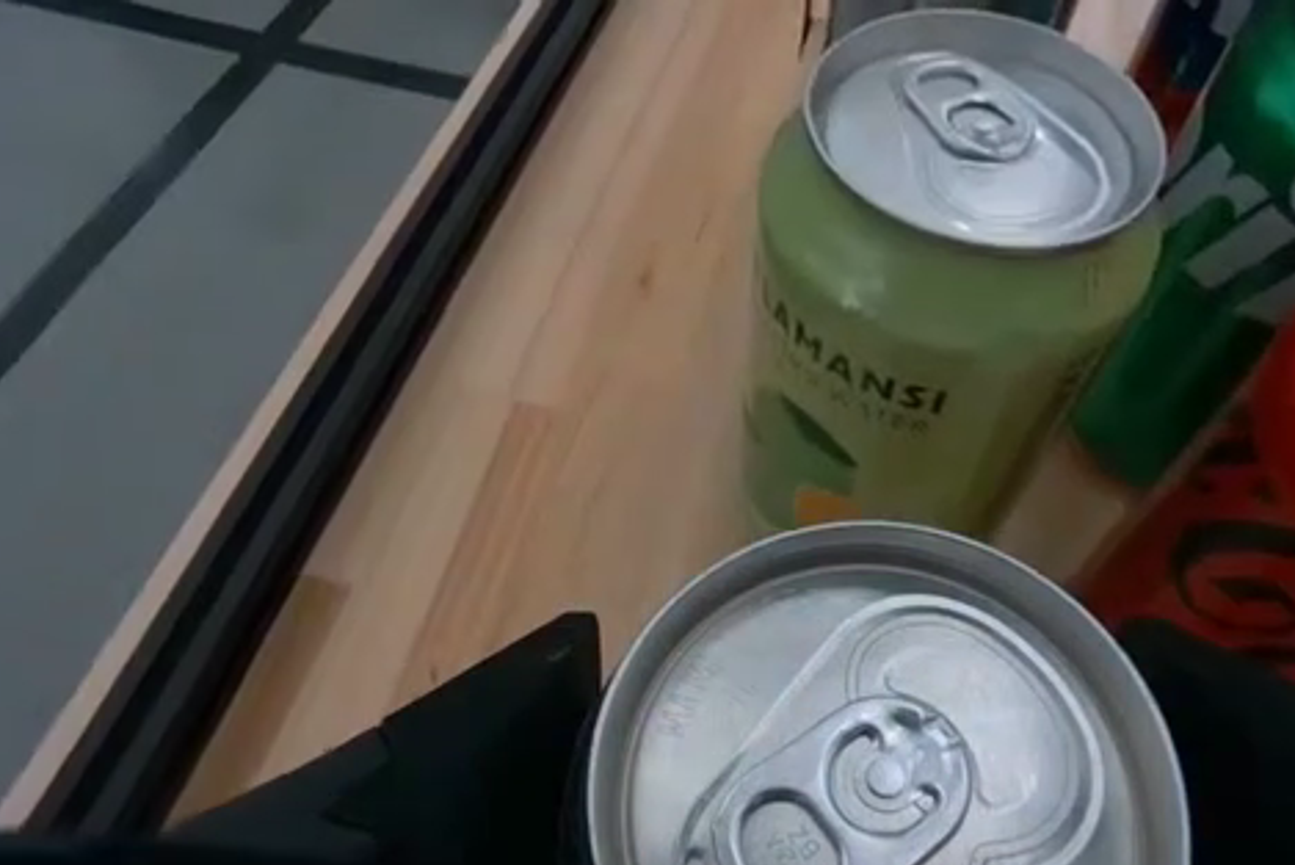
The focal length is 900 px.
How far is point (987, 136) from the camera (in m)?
0.126
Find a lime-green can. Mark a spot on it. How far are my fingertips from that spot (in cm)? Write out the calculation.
Where the fingertips would meet: pixel (862, 662), depth ~ 11.0 cm
Lime-green can: pixel (953, 263), depth ~ 12.2 cm
Forward = object depth - fingertip depth = 12.2 - 11.0 = 1.2 cm
Right of the fingertips ~ 1.4 cm
Down from the fingertips ~ -5.2 cm
Total distance = sqrt(forward**2 + right**2 + down**2) = sqrt(1.2**2 + 1.4**2 + (-5.2)**2) = 5.5 cm
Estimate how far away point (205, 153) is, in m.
1.452
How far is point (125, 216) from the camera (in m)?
1.369
